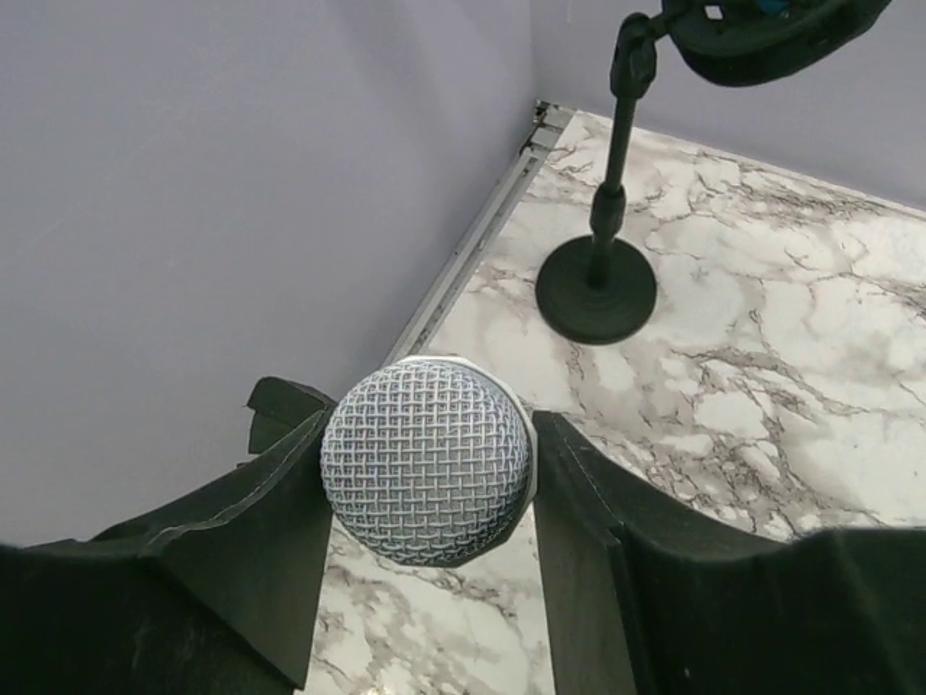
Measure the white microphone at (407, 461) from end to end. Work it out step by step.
Actual size ≈ 4.6 cm
Edges: (321, 461), (536, 461)
Apparent size = 536 - 321 = 215 px
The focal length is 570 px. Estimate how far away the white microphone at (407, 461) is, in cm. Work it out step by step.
Depth = focal length · actual size / apparent size = 570 · 4.6 / 215 = 12.2 cm
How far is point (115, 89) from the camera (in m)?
0.241
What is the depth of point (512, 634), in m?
0.436
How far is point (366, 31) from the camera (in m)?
0.360
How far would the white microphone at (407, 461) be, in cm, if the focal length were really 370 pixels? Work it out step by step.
Depth = focal length · actual size / apparent size = 370 · 4.6 / 215 = 7.9 cm
